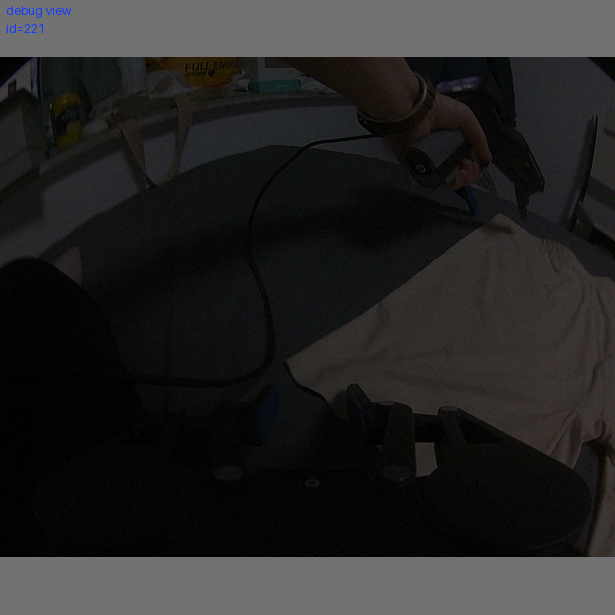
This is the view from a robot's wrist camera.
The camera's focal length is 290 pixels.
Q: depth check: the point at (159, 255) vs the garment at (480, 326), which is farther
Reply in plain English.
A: The farther one is the point at (159, 255).
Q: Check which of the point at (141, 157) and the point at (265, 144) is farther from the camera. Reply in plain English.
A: Farther: the point at (265, 144)
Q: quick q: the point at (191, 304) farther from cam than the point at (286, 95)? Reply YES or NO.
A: NO
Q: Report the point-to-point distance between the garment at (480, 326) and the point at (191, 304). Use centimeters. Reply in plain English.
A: Best guess: 22.4 centimeters.
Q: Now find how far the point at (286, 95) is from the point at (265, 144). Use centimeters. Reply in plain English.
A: 15.7 centimeters or so.
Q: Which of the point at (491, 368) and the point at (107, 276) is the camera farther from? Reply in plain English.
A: Farther: the point at (107, 276)
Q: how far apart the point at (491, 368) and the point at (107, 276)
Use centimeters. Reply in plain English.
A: I'd say 35.9 centimeters.
